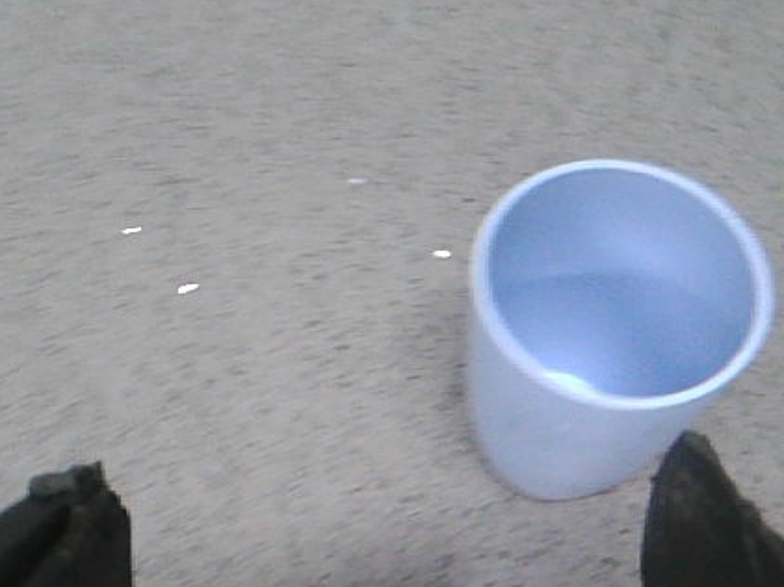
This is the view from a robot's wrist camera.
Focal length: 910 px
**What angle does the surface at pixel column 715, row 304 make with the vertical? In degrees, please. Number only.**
5

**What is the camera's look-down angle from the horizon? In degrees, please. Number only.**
57

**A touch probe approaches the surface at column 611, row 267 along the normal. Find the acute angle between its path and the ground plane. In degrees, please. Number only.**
0

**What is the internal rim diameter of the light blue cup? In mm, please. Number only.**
73

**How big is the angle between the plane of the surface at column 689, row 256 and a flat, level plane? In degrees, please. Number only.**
83

